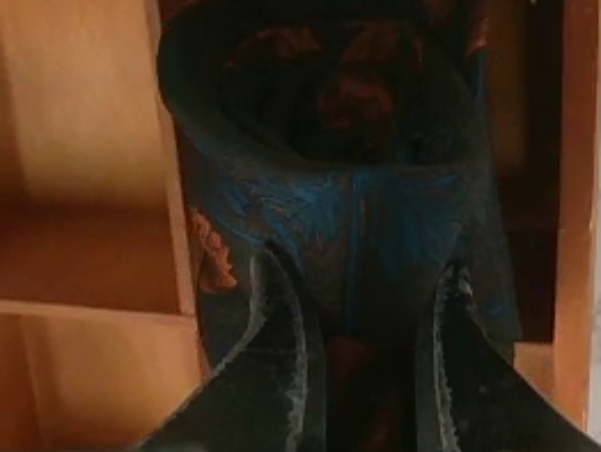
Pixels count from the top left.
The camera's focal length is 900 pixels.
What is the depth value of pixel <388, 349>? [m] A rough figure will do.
It's about 0.11 m away.
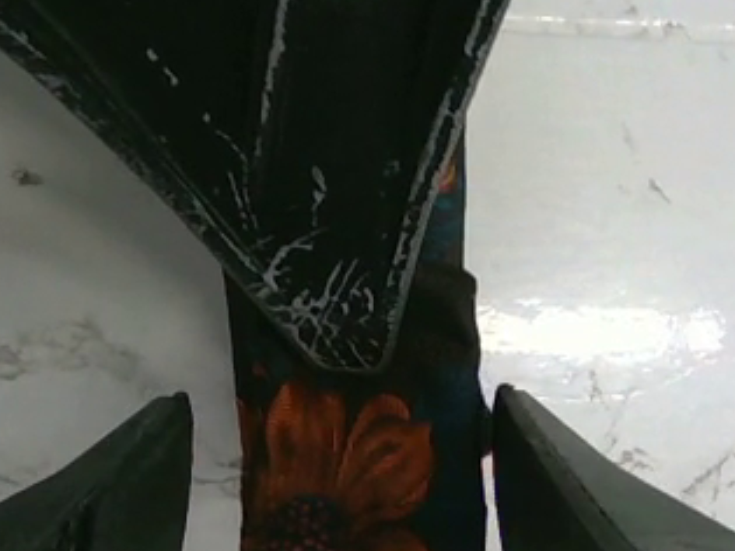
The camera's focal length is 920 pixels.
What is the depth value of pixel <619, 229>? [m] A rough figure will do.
It's about 0.17 m away.
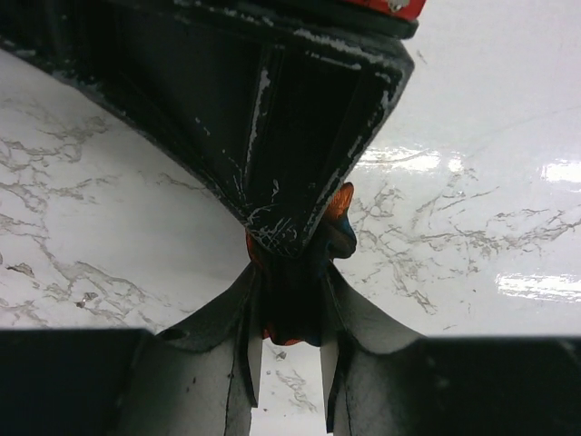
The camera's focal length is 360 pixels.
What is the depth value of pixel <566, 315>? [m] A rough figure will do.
It's about 0.18 m away.
